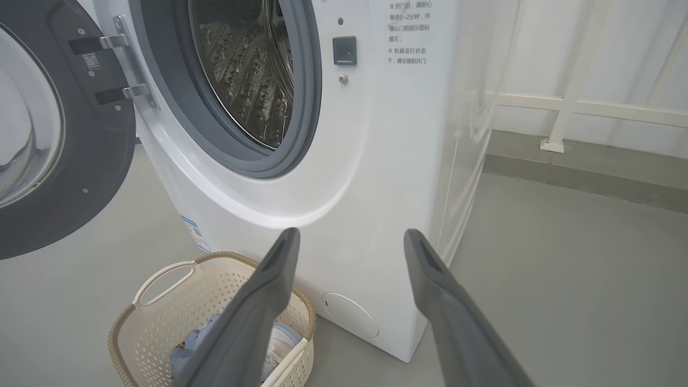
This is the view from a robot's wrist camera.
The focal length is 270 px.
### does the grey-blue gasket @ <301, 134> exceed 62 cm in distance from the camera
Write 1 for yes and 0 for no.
0

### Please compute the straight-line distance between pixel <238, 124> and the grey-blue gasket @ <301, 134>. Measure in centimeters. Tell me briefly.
The distance of pixel <238, 124> from the grey-blue gasket @ <301, 134> is about 23 cm.

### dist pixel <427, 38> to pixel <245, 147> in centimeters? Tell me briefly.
The estimated distance from pixel <245, 147> to pixel <427, 38> is 34 cm.

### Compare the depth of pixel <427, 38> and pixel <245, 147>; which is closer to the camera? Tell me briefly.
Between pixel <427, 38> and pixel <245, 147>, the one that comes first in depth is pixel <427, 38>.

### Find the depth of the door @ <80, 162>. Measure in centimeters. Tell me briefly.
From the lens, the door @ <80, 162> is about 39 cm away.

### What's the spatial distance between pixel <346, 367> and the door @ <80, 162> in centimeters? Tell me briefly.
From pixel <346, 367> to the door @ <80, 162> it is 53 cm.

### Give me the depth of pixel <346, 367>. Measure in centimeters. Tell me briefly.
The range from the camera to pixel <346, 367> is 43 cm.

